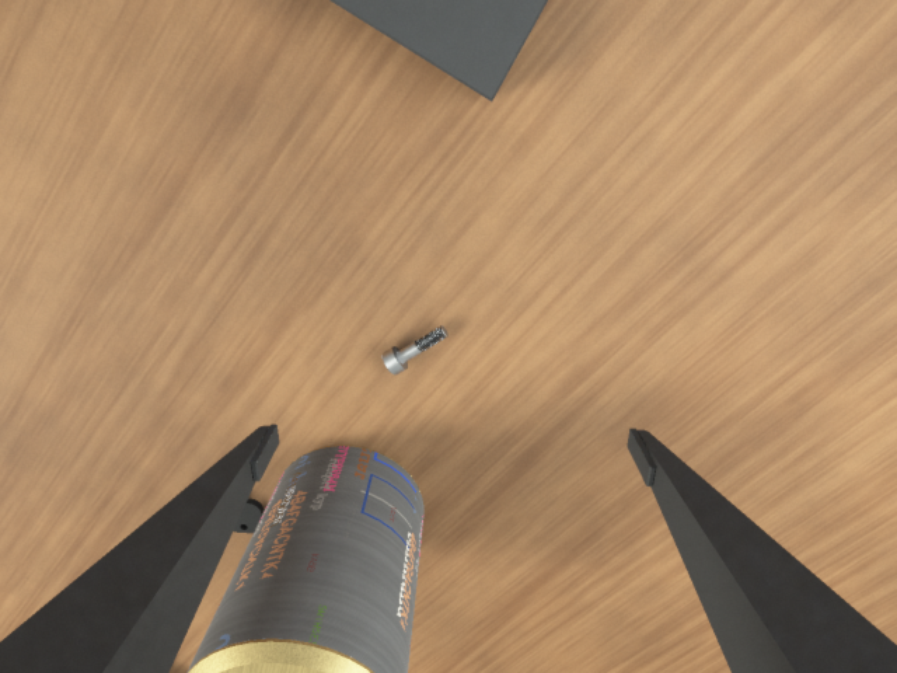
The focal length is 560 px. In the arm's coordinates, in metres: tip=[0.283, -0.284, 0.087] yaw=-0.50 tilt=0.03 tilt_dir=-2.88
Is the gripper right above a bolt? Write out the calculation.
Bolt: pixel (411, 351)
Spot straight below the gripper: (459, 284)
Error right in the picture: about -0.020 m
Error up in the picture: about -0.027 m
Picture right, in the arm's axes = (cos(yaw), sin(yaw)) = (cos(-0.50), sin(-0.50)) = (0.878, -0.479)
Picture up, in the arm's axes = (-sin(yaw), cos(yaw)) = (0.479, 0.878)
Move = error right * picture right + error up * picture up = -0.020 * (0.878, -0.479) + (-0.027) * (0.479, 0.878) = (-0.030, -0.014) m
New position = tip + move = (0.283, -0.284) + (-0.030, -0.014) = (0.253, -0.298) m
Length of the move = sqrt((-0.030)^2 + (-0.014)^2) = 0.033 m
Lined up (within 0.02 m)? 0.033 >= 0.02, so no
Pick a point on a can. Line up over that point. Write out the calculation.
Can: pixel (324, 572)
Spot straight below the gripper: (459, 284)
Error right in the picture: about -0.045 m
Error up in the picture: about -0.080 m
Picture right, in the arm's axes = (cos(yaw), sin(yaw)) = (cos(-0.50), sin(-0.50)) = (0.878, -0.479)
Picture up, in the arm's axes = (-sin(yaw), cos(yaw)) = (0.479, 0.878)
Move = error right * picture right + error up * picture up = -0.045 * (0.878, -0.479) + (-0.080) * (0.479, 0.878) = (-0.078, -0.049) m
New position = tip + move = (0.283, -0.284) + (-0.078, -0.049) = (0.205, -0.333) m
Length of the move = sqrt((-0.078)^2 + (-0.049)^2) = 0.092 m
Lined up before the move (within 0.02 m)? 0.092 >= 0.02, so no
